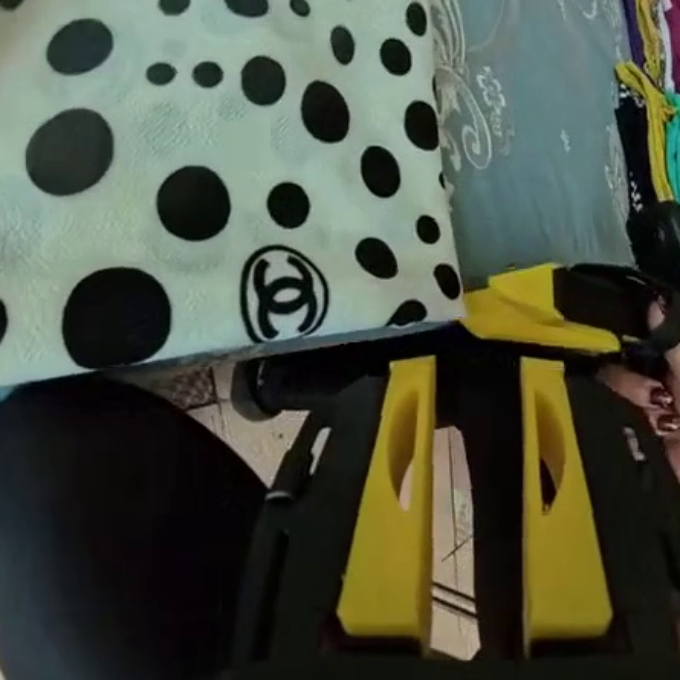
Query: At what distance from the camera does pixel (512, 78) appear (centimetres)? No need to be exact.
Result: About 36 centimetres.
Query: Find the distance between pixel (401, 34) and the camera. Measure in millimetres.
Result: About 213 millimetres.
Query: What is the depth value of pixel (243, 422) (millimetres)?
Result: About 848 millimetres.
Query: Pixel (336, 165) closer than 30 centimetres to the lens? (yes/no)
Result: Yes.
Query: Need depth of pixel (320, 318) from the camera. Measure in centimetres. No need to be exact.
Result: About 18 centimetres.
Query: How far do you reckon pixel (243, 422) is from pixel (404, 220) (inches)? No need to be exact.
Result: About 28 inches.
